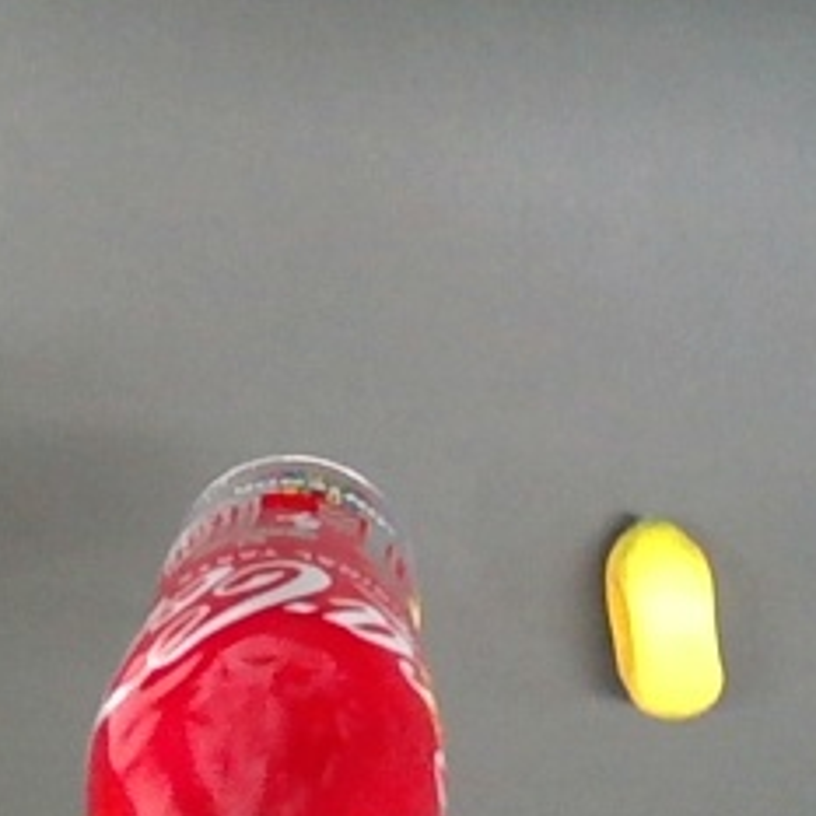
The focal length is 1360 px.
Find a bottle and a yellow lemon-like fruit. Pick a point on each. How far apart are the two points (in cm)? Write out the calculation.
Bottle: pixel (267, 744), depth ≈ 16.5 cm
Yellow lemon-like fruit: pixel (656, 569), depth ≈ 55.5 cm
Offset across the image ≈ 14.8 cm
Depth offset = 55.5 - 16.5 = 39.0 cm
Straight-line distance = √(offset across the image² + depth offset²) = √(14.8² + 39.0²) = 41.7 cm
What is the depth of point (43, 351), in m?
0.57
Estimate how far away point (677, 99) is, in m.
0.54
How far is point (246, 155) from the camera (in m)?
0.55
